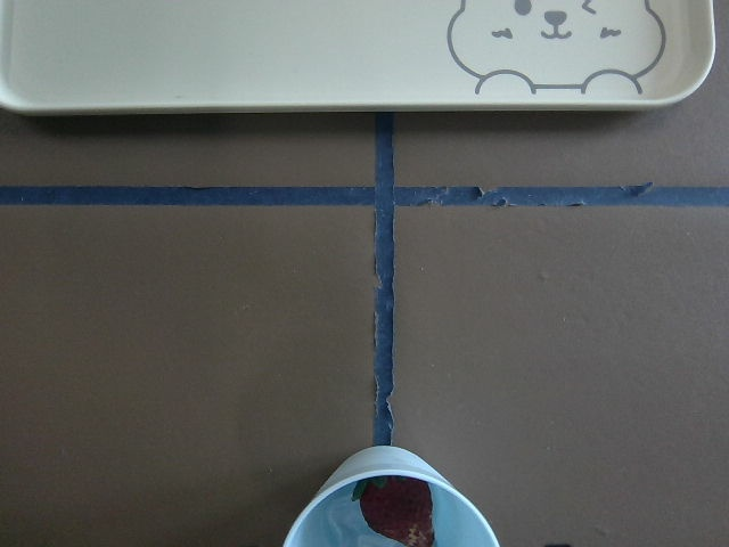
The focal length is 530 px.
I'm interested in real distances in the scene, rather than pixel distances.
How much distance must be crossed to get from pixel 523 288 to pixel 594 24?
5.68 inches

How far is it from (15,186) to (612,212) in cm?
30.8

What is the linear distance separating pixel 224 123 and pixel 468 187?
13.1 cm

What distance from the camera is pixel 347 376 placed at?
264 mm

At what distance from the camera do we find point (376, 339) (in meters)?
0.265

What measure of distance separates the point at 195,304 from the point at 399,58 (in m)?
0.165

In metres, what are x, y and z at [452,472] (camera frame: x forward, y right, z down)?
(0.259, 0.043, 0.096)

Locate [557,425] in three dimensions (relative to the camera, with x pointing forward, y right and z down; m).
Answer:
(0.260, 0.095, 0.073)

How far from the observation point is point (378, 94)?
0.274 metres

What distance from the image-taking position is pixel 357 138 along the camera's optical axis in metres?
0.274

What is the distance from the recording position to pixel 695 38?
271mm

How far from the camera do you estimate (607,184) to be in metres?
0.270

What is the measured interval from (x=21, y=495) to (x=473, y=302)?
245 mm

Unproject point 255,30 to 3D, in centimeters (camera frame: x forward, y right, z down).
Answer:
(27.9, -5.7, -13.0)

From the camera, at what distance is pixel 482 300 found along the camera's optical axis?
0.266 m

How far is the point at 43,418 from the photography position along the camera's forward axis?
0.265 m

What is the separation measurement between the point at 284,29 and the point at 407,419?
0.211m

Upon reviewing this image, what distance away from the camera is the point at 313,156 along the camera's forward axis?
0.274m
